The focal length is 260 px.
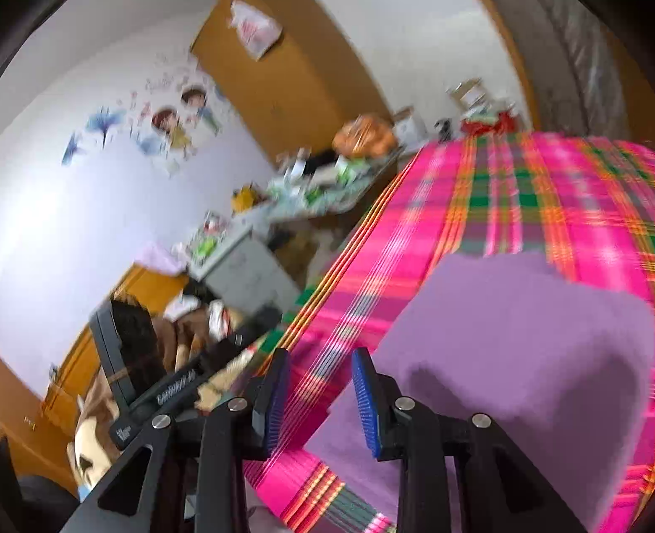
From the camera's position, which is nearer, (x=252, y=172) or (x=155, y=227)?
(x=155, y=227)

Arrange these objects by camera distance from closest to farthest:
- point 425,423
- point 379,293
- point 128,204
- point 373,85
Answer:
point 425,423 < point 379,293 < point 128,204 < point 373,85

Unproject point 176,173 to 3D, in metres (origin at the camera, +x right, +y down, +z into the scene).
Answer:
(-1.012, -0.651, 1.460)

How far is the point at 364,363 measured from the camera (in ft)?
0.35

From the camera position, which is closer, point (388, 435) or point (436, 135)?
point (388, 435)

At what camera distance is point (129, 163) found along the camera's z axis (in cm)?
122.1

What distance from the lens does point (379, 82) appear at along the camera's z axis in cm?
144.8

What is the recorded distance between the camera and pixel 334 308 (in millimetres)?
311

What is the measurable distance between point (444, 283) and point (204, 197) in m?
1.76

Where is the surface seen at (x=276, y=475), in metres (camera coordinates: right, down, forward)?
(-0.046, 0.187, 0.173)

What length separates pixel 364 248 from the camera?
0.38m

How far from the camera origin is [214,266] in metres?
1.24

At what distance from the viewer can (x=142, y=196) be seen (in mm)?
1316

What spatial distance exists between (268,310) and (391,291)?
5.70 inches

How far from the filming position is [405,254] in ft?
1.05

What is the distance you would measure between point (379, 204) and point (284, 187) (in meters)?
0.80

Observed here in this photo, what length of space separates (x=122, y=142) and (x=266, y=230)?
123.5cm

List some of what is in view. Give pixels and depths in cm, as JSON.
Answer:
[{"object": "brown wardrobe", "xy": [299, 76], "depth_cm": 115.5}]
